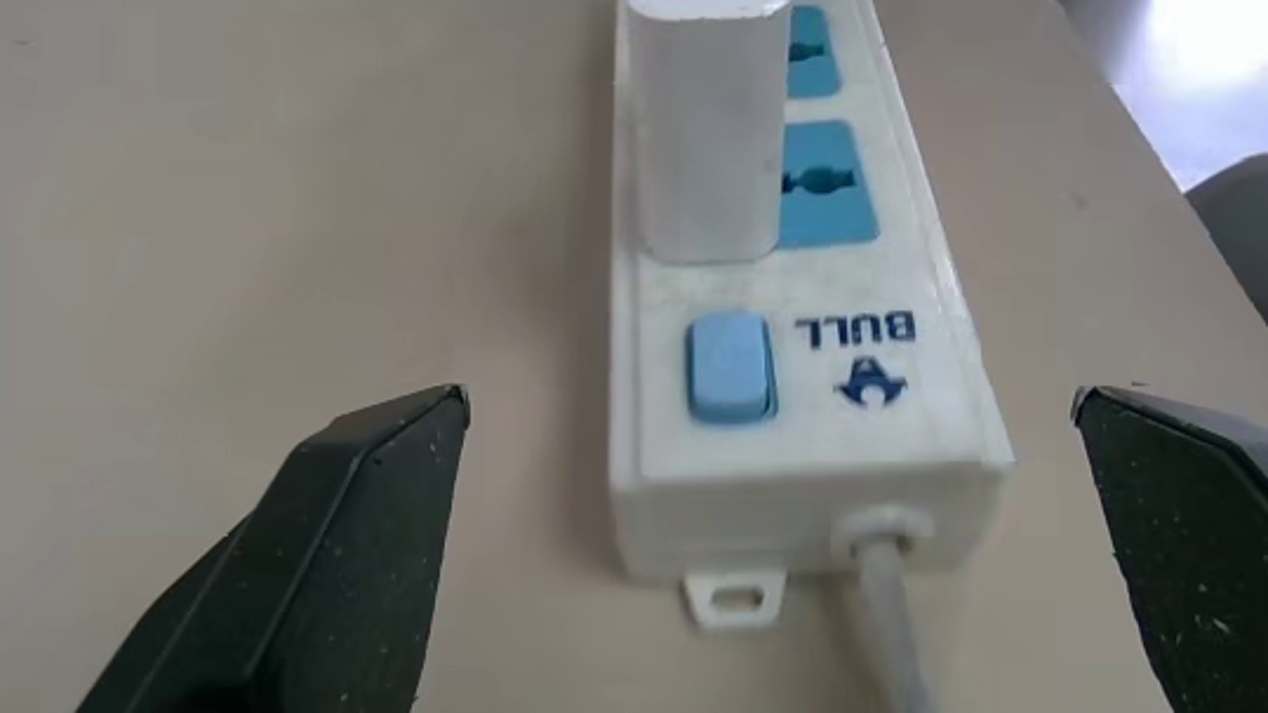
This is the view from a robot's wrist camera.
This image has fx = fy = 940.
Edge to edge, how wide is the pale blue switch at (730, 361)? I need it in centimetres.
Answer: 1.2 centimetres.
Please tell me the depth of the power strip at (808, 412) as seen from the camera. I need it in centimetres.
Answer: 13.3 centimetres.
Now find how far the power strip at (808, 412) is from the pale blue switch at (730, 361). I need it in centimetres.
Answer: 1.3 centimetres.
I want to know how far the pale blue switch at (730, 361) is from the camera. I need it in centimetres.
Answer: 13.6 centimetres.
